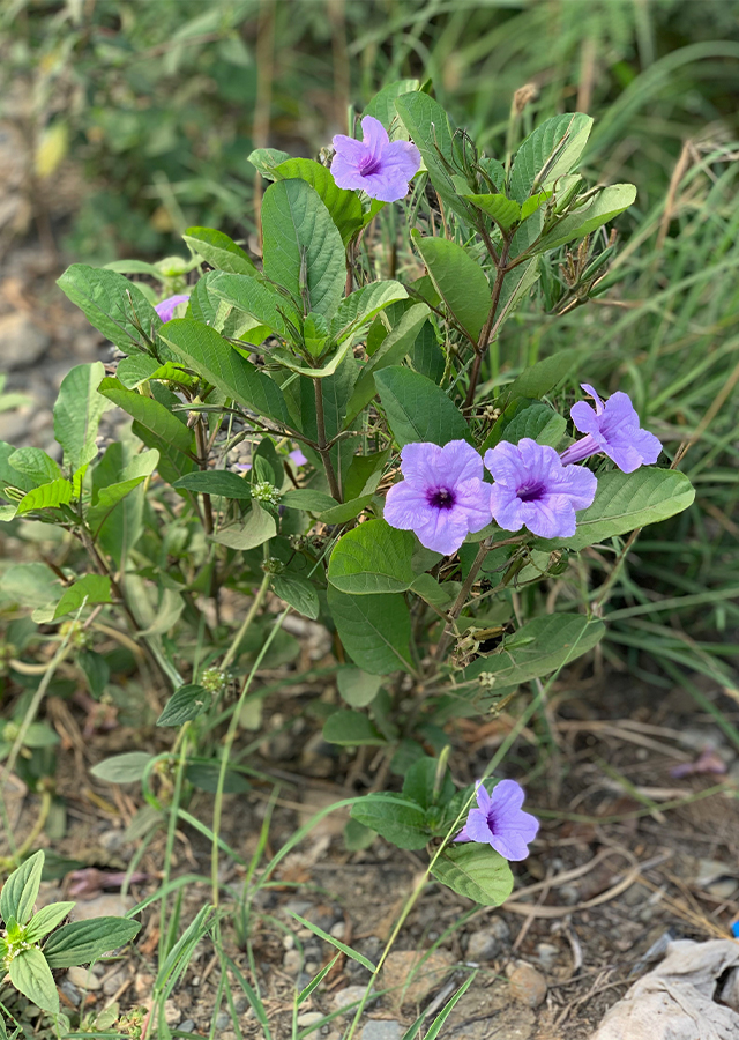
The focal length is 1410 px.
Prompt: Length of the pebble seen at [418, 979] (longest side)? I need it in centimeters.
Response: Looks like 3.9 cm.

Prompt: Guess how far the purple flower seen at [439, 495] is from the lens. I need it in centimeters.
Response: Depth: 61.0 cm.

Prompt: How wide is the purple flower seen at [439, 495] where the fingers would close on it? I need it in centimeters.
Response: I'd put it at 4.6 cm.

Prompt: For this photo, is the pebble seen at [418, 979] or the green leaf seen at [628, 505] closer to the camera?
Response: Going with the green leaf.

